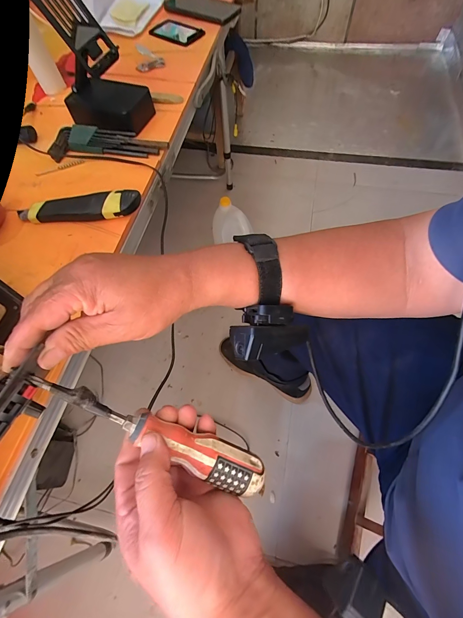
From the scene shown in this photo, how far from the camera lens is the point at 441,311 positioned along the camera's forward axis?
26.8 centimetres

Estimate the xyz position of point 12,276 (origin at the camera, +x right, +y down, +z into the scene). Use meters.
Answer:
(-0.260, -0.039, 0.344)

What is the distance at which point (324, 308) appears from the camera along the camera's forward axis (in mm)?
270

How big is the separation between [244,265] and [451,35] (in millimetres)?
1728

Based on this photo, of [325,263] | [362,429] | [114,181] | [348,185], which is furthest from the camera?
[348,185]

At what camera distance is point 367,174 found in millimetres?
1147

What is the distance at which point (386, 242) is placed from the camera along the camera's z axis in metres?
0.252

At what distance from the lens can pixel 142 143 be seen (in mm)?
440

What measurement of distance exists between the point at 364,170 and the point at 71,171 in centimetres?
111.0

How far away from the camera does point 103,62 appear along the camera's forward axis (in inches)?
15.85

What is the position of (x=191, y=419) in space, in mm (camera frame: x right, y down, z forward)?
(-33, 91, 237)

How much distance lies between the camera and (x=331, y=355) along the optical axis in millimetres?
353

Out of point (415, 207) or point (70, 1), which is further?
point (415, 207)

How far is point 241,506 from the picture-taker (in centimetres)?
22.0

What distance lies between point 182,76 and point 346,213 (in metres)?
0.759

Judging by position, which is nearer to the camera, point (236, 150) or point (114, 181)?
point (114, 181)

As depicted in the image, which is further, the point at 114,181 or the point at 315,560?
the point at 315,560

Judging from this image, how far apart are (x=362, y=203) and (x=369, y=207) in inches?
1.37

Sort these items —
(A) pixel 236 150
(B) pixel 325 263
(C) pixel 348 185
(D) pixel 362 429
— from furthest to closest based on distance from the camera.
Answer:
(A) pixel 236 150 > (C) pixel 348 185 > (D) pixel 362 429 > (B) pixel 325 263

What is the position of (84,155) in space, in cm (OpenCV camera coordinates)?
(-22.3, -23.2, 43.9)

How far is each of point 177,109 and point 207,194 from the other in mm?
677

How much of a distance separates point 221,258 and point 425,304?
0.192m

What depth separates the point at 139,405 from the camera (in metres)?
0.780
